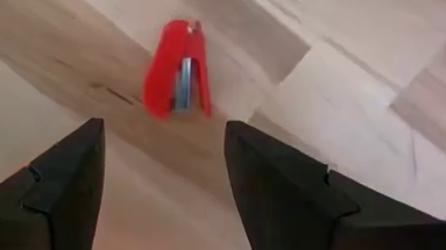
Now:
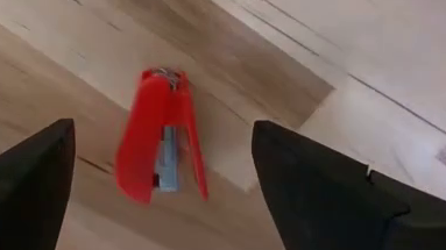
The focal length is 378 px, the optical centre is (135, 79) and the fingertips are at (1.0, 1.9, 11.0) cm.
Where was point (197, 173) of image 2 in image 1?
[204, 106]
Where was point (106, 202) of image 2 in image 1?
[132, 130]
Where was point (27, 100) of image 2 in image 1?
[74, 41]
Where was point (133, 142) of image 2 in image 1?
[156, 76]
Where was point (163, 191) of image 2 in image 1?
[178, 112]
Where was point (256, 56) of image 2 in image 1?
[252, 18]
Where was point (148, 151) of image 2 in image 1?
[169, 81]
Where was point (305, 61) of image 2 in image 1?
[289, 25]
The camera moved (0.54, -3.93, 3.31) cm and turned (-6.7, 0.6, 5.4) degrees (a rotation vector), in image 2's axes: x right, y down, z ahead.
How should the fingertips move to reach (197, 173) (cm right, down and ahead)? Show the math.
Match in image 1: (204, 106)
Lens distortion: small
Corrected for the turn = (204, 106) rotated by (6.7, -0.6, -5.4) degrees = (200, 55)
Shift in y = 55 - 173 = -118 px
Pixels from centre = 55 - 79 = -24 px
Depth = (focal length * move down - pixels from centre * move ahead) / shift = (378 * (-3.93) - (-24) * 3.31) / (-118) = (-1485.54 - (-79.44)) / (-118) = -1406.1 / (-118) = 11.9 cm
Right of the camera = (x - centre x) * depth / focal length = (197 - 135) * 11.9 / 378 = 2.0 cm
Down from the camera = (y - centre y) * depth / focal length = (173 - 79) * 11.9 / 378 = 3.0 cm
Offset = (right, down, depth) - fingertips = (2.0, 3.0, 11.9) - (1.0, 1.9, 11.0) = (1.0, 1.1, 0.9) cm
Between the fingers? maybe
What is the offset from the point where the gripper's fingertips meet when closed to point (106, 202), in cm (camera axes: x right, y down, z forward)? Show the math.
Match in image 1: (132, 130)
Lens distortion: small
Corrected for the turn = (132, 130) rotated by (6.7, -0.6, -5.4) degrees = (131, 86)
Shift in y = 86 - 202 = -116 px
Pixels from centre = 86 - 79 = 7 px
Depth = (focal length * move down - pixels from centre * move ahead) / shift = (378 * (-3.93) - 7 * 3.31) / (-116) = (-1485.54 - 23.17) / (-116) = -1508.71 / (-116) = 13.0 cm
Right of the camera = (x - centre x) * depth / focal length = (106 - 135) * 13.0 / 378 = -1.0 cm
Down from the camera = (y - centre y) * depth / focal length = (202 - 79) * 13.0 / 378 = 4.2 cm
Offset = (right, down, depth) - fingertips = (-1.0, 4.2, 13.0) - (1.0, 1.9, 11.0) = (-2.0, 2.3, 2.0) cm
Between the fingers? no
